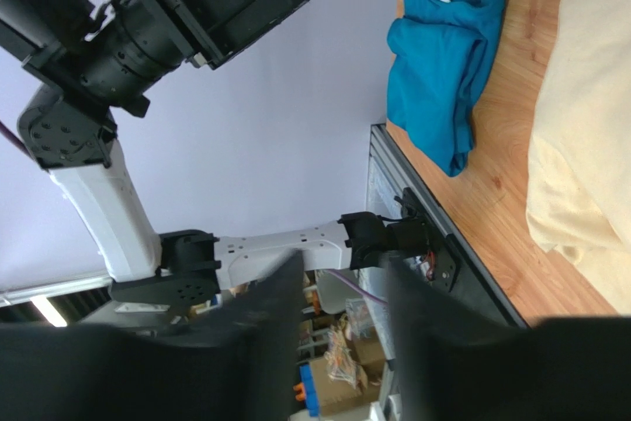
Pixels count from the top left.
How far is the blue cloth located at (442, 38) laterally from where the fingertips are (mm)? right: 115 mm
How far does the hand need to go straight ahead to be even with the blue cloth (mm)? about 359 mm
